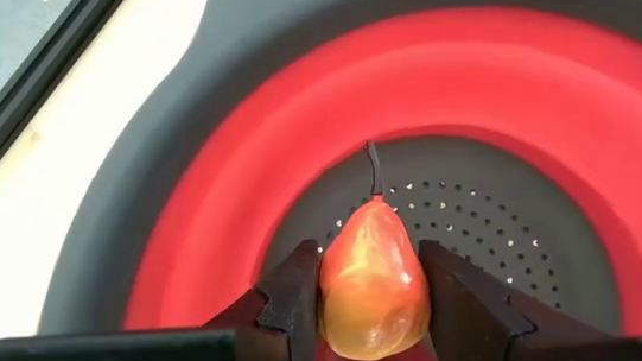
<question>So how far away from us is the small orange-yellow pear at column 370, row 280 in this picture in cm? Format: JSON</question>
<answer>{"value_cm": 8.4}</answer>
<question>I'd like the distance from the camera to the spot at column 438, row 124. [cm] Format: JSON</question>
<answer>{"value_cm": 13.3}</answer>
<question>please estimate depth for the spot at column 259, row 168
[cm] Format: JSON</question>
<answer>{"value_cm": 11.7}</answer>
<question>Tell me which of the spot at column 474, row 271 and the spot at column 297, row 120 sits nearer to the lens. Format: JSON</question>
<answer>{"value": "spot at column 474, row 271"}</answer>
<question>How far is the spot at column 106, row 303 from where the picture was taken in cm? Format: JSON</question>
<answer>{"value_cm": 8.7}</answer>
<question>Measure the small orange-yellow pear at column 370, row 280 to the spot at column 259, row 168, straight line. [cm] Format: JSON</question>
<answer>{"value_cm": 5.1}</answer>
